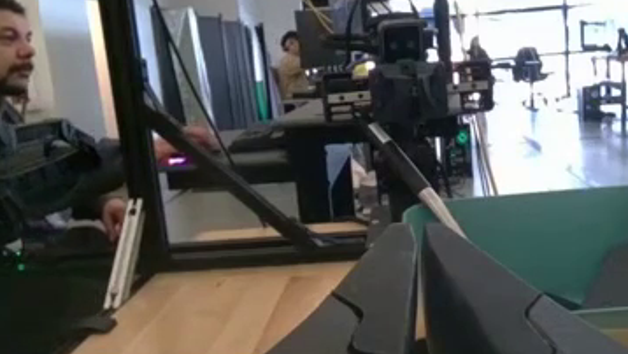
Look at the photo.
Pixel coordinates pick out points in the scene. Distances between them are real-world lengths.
**How far is the spot at x=99, y=325 to the spot at x=488, y=14?**
~480.5 cm

**How far is the spot at x=390, y=63 from me, looking through this camera?**
~62.0 cm

**Check which of the spot at x=272, y=216 and the spot at x=518, y=11 is farther from the camera.**
the spot at x=518, y=11

**Please tell me the depth of the spot at x=99, y=325 as seen from the camera.**
~65.8 cm

**Can you tell how far the spot at x=488, y=14 is from the camera?**
~482.6 cm

**Which is nearest the camera out of the spot at x=81, y=42 and the spot at x=116, y=304?**
the spot at x=116, y=304

**Estimate, in the real 3D scene, the distance from the spot at x=518, y=11 to the spot at x=116, y=304.**
~481.8 cm

